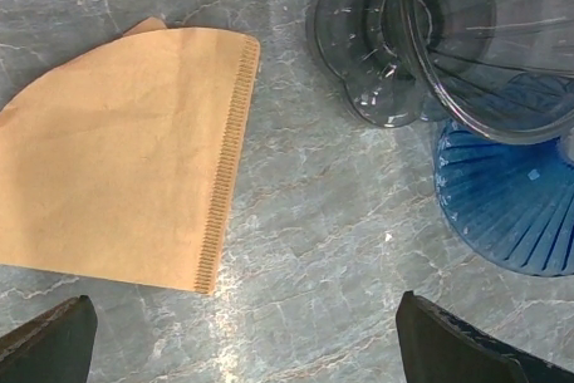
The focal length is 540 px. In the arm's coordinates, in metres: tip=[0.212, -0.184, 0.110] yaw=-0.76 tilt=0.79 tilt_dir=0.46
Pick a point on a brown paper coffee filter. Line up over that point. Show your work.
Brown paper coffee filter: pixel (101, 178)
Going straight down, the gripper lands at: (174, 253)
Offset right in the picture ~ -0.031 m
Offset up in the picture ~ 0.034 m
Picture right, in the arm's axes = (cos(yaw), sin(yaw)) = (cos(-0.76), sin(-0.76)) = (0.725, -0.689)
Picture up, in the arm's axes = (-sin(yaw), cos(yaw)) = (0.689, 0.725)
Move = offset right * picture right + offset up * picture up = -0.031 * (0.725, -0.689) + 0.034 * (0.689, 0.725) = (0.001, 0.046) m
New position = tip + move = (0.212, -0.184) + (0.001, 0.046) = (0.213, -0.138) m
Length of the move = sqrt(0.001**2 + 0.046**2) = 0.046 m
Already lined up (within 0.02 m)? 0.046 >= 0.02, so no
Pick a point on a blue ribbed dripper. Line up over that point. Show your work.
Blue ribbed dripper: pixel (546, 192)
Going straight down, the gripper lands at: (174, 253)
Offset right in the picture ~ 0.197 m
Offset up in the picture ~ 0.023 m
Picture right, in the arm's axes = (cos(yaw), sin(yaw)) = (cos(-0.76), sin(-0.76)) = (0.725, -0.689)
Picture up, in the arm's axes = (-sin(yaw), cos(yaw)) = (0.689, 0.725)
Move = offset right * picture right + offset up * picture up = 0.197 * (0.725, -0.689) + 0.023 * (0.689, 0.725) = (0.159, -0.119) m
New position = tip + move = (0.212, -0.184) + (0.159, -0.119) = (0.371, -0.303) m
Length of the move = sqrt(0.159**2 + (-0.119)**2) = 0.199 m
Already lined up (within 0.02 m)? 0.199 >= 0.02, so no
